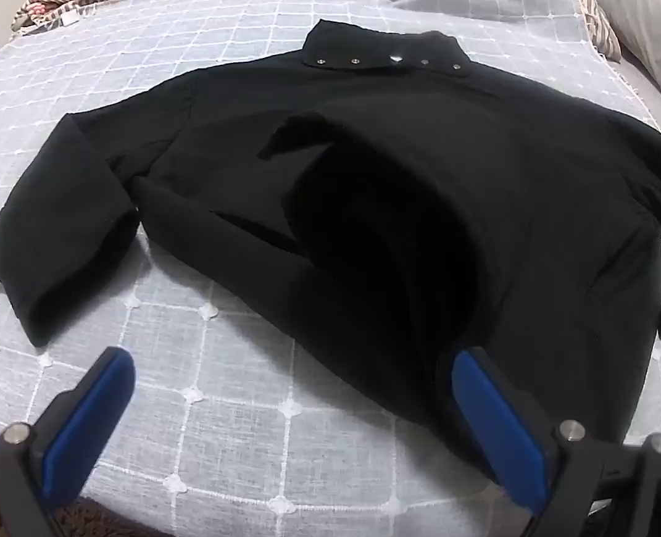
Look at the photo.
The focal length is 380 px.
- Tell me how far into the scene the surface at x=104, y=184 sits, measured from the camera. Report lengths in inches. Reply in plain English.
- In this image, the depth of the surface at x=104, y=184 is roughly 11.9 in.
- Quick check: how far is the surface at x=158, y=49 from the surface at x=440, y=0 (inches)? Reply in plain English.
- Taking depth into account, the surface at x=158, y=49 and the surface at x=440, y=0 are 22.9 in apart.
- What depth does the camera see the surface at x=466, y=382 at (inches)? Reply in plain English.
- In camera coordinates, the surface at x=466, y=382 has a depth of 4.2 in.
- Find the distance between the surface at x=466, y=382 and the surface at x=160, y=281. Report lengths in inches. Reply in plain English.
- The surface at x=466, y=382 and the surface at x=160, y=281 are 10.4 in apart.
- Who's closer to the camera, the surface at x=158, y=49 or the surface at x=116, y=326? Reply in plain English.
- In the depth comparison of the surface at x=158, y=49 and the surface at x=116, y=326, the closer one is the surface at x=116, y=326.
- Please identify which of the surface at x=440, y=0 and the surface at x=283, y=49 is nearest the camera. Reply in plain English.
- Of the surface at x=440, y=0 and the surface at x=283, y=49, the lower depth value goes to the surface at x=283, y=49.
